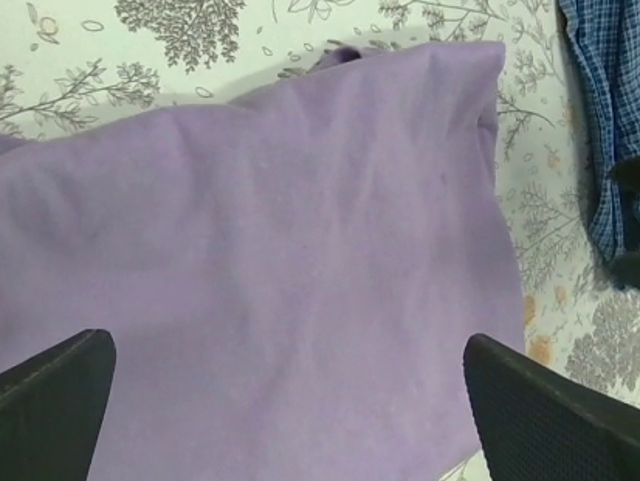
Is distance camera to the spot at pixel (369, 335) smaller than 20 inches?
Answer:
yes
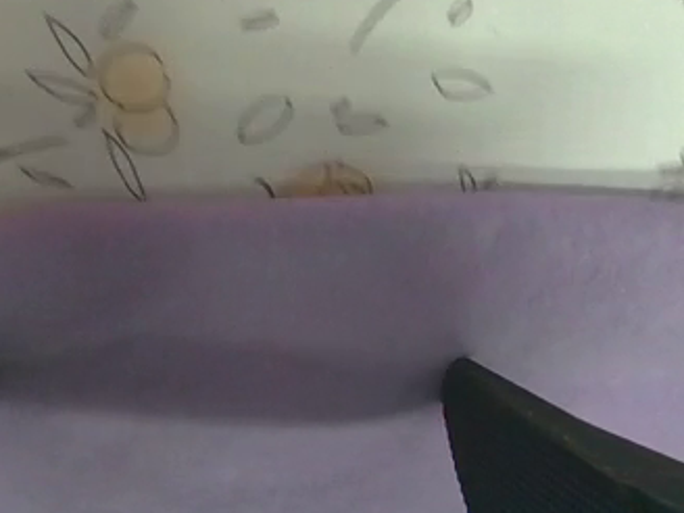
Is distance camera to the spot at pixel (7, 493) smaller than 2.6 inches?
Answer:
no
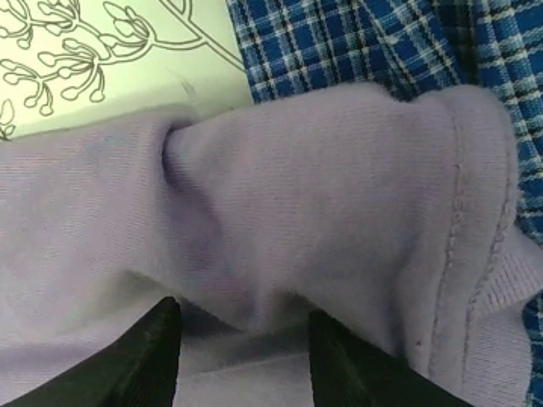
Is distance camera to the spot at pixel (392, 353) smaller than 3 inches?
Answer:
no
